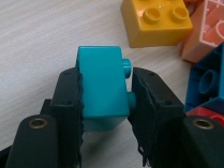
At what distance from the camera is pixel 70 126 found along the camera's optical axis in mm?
73

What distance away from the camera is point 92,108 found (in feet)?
0.284

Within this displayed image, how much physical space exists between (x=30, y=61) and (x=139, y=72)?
0.212ft

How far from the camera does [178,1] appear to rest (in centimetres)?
13.9

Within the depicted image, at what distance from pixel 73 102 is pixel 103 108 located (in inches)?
0.68

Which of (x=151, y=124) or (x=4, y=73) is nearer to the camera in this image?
(x=151, y=124)

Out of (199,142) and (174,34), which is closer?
(199,142)

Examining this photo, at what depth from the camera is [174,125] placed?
0.077 m

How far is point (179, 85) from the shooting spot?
0.141 m

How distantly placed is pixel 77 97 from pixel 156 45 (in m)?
0.084

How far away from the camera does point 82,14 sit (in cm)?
14.5

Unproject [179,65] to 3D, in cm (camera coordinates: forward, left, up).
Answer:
(14.5, -4.0, 1.1)

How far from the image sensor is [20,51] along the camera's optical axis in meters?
0.127

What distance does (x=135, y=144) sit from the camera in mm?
121

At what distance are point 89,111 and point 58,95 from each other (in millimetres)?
15

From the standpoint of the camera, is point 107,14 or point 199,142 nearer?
point 199,142

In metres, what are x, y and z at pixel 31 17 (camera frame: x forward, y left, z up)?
(0.137, 0.049, 0.041)

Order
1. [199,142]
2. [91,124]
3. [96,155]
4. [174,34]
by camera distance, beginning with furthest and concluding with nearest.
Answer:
[174,34] → [96,155] → [91,124] → [199,142]

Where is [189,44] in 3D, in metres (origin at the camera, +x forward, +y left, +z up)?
(0.137, -0.043, 0.023)

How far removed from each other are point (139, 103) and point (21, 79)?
67 millimetres

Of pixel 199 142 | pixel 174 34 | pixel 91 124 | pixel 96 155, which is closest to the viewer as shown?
pixel 199 142

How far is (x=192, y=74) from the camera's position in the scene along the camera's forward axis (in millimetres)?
141

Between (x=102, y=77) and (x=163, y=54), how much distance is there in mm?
66
